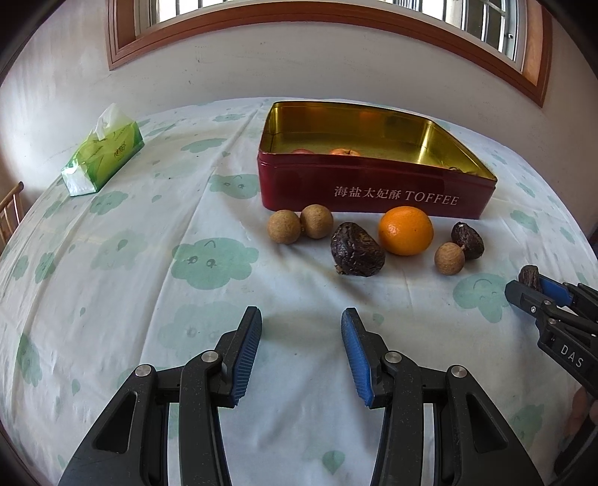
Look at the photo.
how much deeper in the frame is the red TOFFEE tin at [374, 187] than the spot at pixel [183, 337]
Round it. 0.05m.
Which is the more distant of the spot at pixel [109, 259] and the spot at pixel [341, 314]? The spot at pixel [109, 259].
I'd like the distance from the camera to the spot at pixel [354, 428]. Round it. 0.09m.
camera-to-spot at pixel [434, 125] minus camera-to-spot at pixel [205, 245]? Round it. 0.09m.
